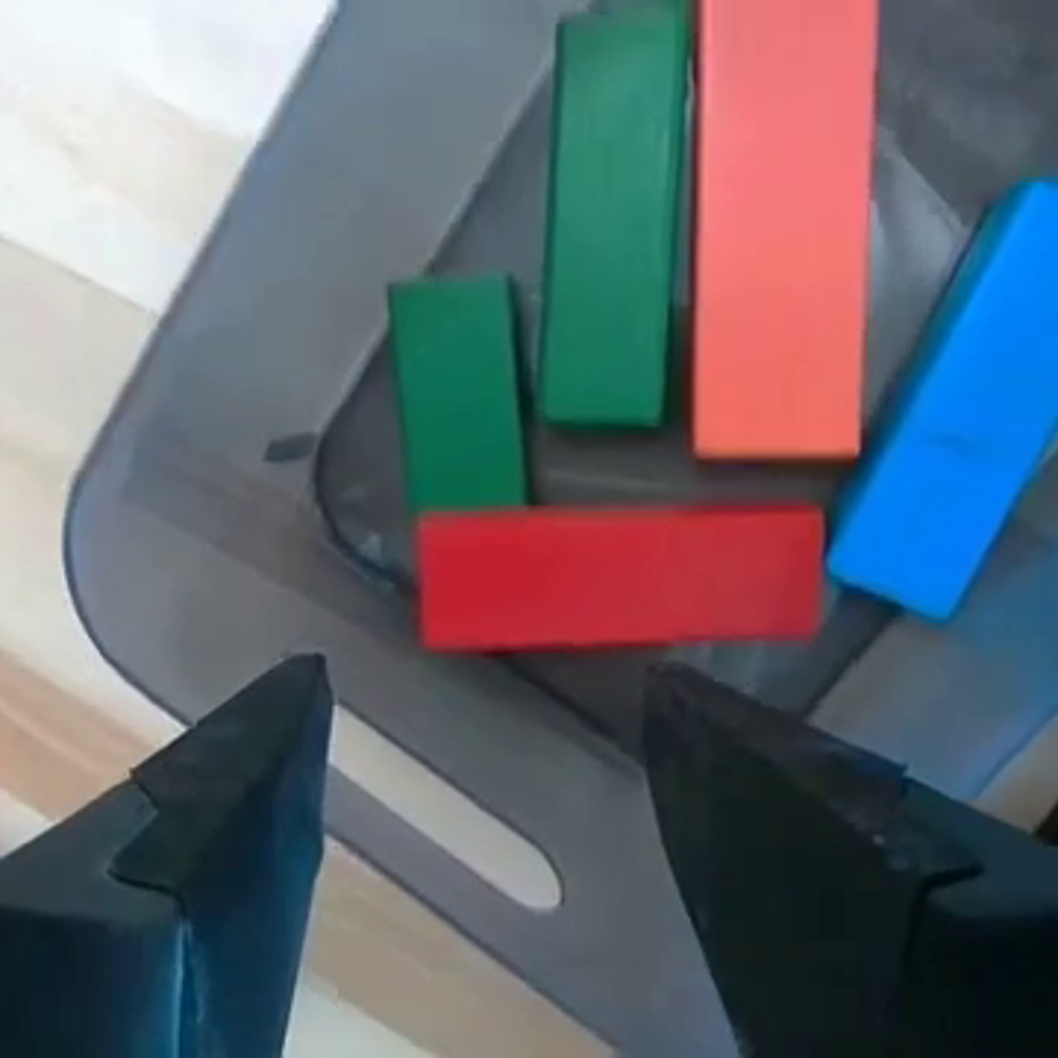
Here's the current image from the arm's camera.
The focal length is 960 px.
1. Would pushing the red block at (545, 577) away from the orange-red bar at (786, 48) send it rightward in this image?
no
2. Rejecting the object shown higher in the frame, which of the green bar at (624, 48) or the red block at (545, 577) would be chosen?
the red block
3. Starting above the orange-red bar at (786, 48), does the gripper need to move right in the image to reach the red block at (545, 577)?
no
